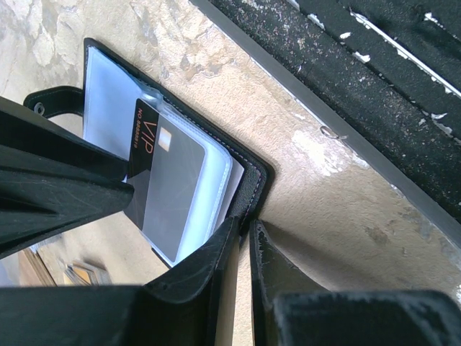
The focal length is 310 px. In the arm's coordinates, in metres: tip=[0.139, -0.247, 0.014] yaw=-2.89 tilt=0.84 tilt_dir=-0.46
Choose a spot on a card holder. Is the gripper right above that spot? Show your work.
Card holder: pixel (55, 101)
Spot straight below the gripper: (255, 220)
Gap right in the picture ≈ -0.148 m
Gap up in the picture ≈ 0.049 m
Picture right, in the arm's axes = (cos(yaw), sin(yaw)) = (cos(-2.89), sin(-2.89)) = (-0.969, -0.249)
Picture up, in the arm's axes = (-sin(yaw), cos(yaw)) = (0.249, -0.969)
Move = gap right × picture right + gap up × picture up = -0.148 × (-0.969, -0.249) + 0.049 × (0.249, -0.969) = (0.156, -0.011) m
New position = tip + move = (0.139, -0.247) + (0.156, -0.011) = (0.295, -0.258) m
Distance to move = √(0.156² + (-0.011)²) = 0.156 m
Lined up (within 0.02 m)? 0.156 ≥ 0.02, so no
